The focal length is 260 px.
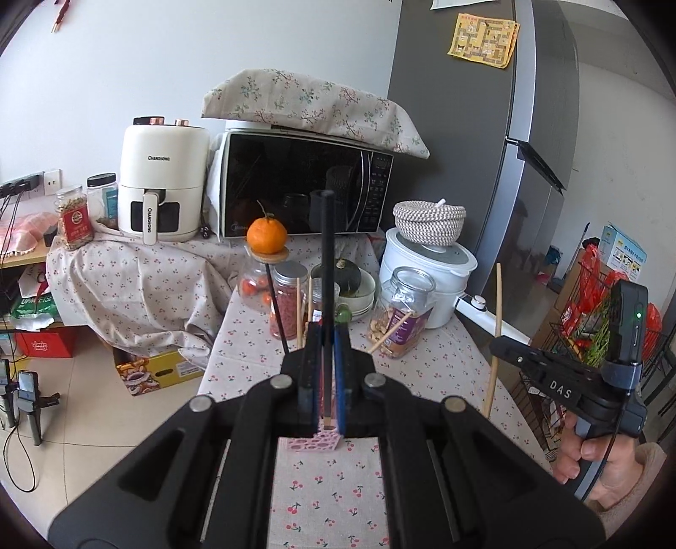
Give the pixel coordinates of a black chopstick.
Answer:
(326, 254)

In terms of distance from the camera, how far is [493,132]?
54.3cm

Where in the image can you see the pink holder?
(315, 441)

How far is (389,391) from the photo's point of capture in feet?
0.241

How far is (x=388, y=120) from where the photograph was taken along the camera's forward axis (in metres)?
0.586

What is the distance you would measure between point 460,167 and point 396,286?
47.8 cm

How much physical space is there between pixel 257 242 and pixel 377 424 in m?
0.465

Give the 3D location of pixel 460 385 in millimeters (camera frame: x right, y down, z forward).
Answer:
(269, 242, 433)

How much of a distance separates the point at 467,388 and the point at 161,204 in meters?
0.771

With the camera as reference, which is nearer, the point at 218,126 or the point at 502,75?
the point at 502,75

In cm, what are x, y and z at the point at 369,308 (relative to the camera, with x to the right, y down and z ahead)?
(9.4, 9.7, 56.6)

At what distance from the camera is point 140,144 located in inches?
16.51

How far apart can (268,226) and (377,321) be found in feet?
0.941

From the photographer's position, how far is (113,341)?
47.8 centimetres

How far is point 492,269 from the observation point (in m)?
0.622

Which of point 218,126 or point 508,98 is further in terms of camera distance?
point 218,126

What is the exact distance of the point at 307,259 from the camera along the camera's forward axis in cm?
74.3

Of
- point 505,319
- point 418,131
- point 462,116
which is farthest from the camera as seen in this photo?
point 505,319

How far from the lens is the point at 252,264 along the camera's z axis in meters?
0.527
